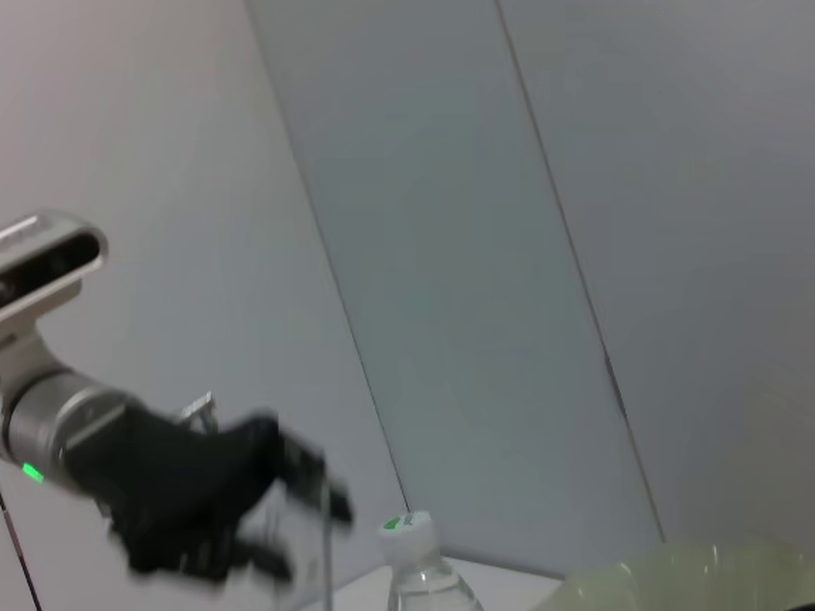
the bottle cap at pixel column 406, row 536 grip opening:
3 centimetres
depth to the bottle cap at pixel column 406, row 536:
46 centimetres
